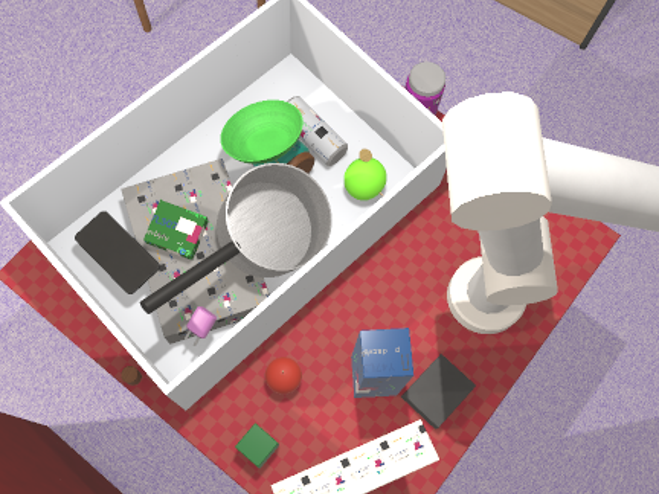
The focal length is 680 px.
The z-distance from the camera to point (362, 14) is 2323 millimeters.
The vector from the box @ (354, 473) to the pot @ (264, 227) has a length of 483 millimeters.
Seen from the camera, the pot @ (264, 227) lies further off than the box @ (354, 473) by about 356 millimeters.
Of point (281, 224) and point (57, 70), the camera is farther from point (57, 70).
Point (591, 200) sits 747 millimeters from the camera.
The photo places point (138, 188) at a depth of 1178 millimeters.
